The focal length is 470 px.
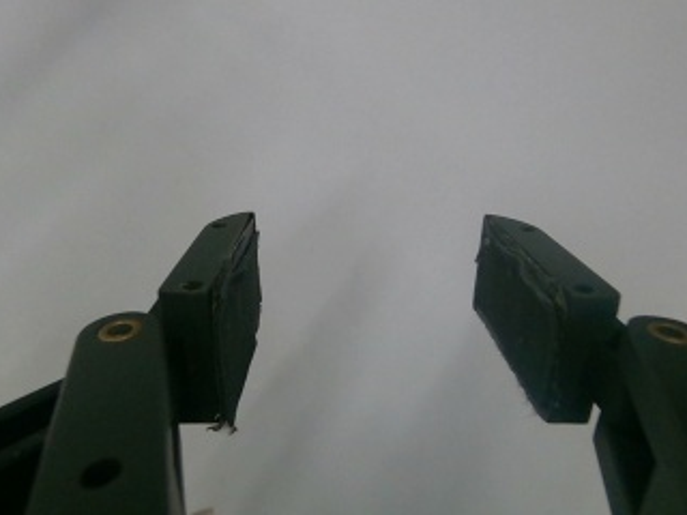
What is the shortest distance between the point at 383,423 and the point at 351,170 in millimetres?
94

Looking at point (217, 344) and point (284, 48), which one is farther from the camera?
point (284, 48)

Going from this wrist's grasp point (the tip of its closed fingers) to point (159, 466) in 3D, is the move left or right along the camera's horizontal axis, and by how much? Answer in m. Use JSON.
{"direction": "left", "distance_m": 0.024}

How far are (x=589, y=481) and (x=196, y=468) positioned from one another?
134mm

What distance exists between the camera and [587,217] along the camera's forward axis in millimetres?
188

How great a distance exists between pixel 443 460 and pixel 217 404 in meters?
0.104

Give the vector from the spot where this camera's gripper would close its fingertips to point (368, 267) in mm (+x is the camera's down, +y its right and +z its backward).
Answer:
(8, 5, -66)

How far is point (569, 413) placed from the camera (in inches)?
3.20

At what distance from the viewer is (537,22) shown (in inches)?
8.30

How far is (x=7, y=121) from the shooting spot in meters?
0.173

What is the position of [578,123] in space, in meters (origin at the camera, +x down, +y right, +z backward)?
(-0.057, 0.100, -0.199)

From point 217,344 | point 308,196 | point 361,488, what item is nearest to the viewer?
point 217,344

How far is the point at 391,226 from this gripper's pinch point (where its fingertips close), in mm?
73

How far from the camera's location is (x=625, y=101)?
204 millimetres

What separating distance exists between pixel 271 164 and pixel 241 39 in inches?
2.29

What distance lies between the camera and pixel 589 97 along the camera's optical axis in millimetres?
203

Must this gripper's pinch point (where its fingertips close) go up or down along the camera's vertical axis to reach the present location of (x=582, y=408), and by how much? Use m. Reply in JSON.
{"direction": "down", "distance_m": 0.031}

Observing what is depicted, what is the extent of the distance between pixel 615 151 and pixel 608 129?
10mm

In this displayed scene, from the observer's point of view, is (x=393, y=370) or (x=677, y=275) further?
(x=677, y=275)

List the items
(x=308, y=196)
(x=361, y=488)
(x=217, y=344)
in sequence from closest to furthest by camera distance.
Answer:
(x=217, y=344)
(x=361, y=488)
(x=308, y=196)

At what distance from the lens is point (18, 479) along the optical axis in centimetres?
6.6

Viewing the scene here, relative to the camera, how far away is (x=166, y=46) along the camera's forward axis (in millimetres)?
189

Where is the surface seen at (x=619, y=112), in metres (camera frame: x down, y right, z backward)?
(-0.063, 0.120, -0.202)

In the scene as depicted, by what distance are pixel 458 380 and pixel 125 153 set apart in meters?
0.149

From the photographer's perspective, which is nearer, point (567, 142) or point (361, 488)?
point (361, 488)

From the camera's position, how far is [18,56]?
0.181 meters

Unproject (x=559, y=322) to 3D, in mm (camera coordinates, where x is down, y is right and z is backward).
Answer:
(11, 36, -77)
